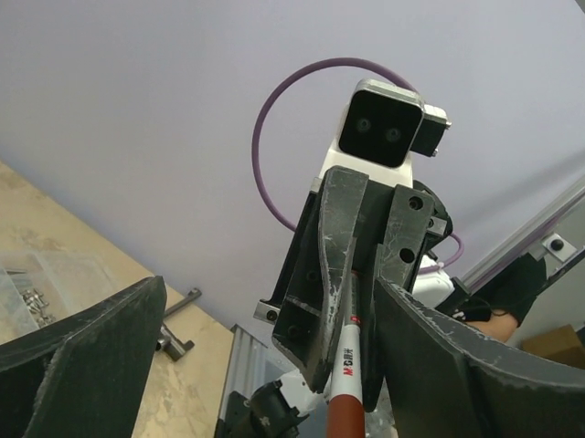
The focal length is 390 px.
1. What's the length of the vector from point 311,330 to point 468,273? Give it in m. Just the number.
0.773
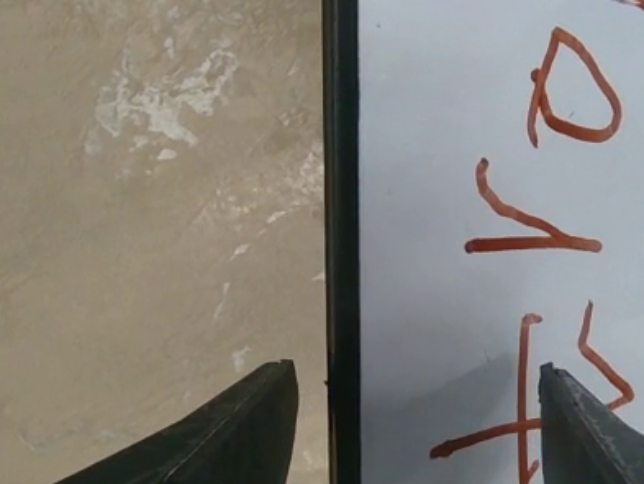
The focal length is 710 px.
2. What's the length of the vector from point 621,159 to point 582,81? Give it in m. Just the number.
0.023
